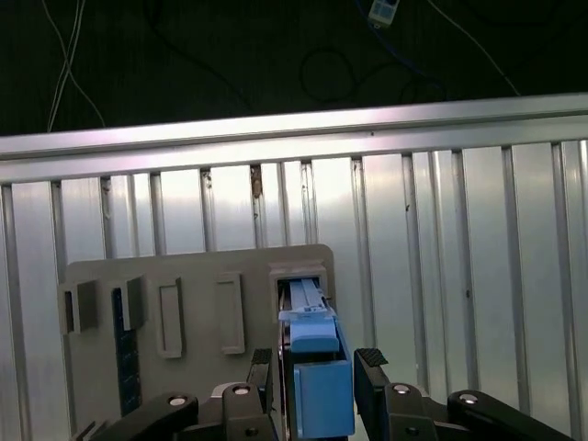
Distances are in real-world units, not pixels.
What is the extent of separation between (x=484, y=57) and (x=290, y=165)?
1133 mm

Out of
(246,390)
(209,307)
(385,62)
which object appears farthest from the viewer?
(385,62)

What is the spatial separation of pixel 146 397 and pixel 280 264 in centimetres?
14.7

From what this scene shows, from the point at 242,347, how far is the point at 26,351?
0.177 metres

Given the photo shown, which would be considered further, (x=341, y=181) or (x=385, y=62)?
(x=385, y=62)

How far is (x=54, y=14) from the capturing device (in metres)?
1.124

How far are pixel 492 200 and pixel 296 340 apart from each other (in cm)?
23.4

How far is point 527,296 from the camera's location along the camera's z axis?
0.287m

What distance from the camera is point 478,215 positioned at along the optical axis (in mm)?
288

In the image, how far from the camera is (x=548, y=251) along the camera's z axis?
28.7cm

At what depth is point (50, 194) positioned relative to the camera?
0.945 feet

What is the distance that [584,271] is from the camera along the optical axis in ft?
0.941

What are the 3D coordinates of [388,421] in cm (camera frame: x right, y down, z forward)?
(2.5, 5.1, 9.3)

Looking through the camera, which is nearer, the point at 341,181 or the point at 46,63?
the point at 341,181

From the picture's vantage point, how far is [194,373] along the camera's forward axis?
0.279 m

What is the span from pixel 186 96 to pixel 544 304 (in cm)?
109.4

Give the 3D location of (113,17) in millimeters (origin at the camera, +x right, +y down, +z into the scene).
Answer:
(-554, -642, 1121)

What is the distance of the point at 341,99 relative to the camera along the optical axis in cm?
112.3

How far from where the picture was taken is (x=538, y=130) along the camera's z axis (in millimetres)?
286

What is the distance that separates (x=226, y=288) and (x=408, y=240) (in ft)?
0.482

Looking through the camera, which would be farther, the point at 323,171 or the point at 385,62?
the point at 385,62

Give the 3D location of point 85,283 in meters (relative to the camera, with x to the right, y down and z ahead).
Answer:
(-0.152, 0.044, 0.267)

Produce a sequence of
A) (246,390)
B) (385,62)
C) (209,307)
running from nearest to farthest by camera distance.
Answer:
(246,390) < (209,307) < (385,62)
